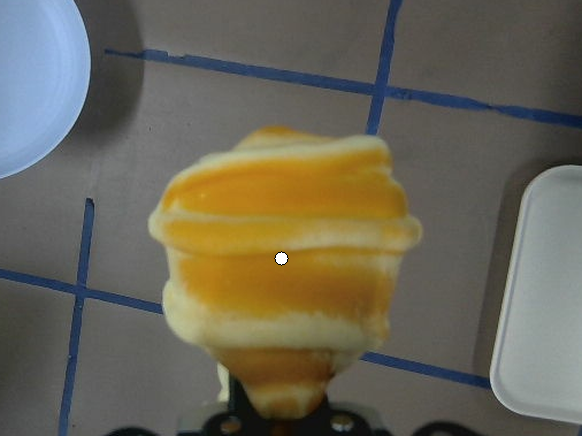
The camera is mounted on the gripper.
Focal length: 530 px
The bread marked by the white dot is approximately 6 centimetres in width.
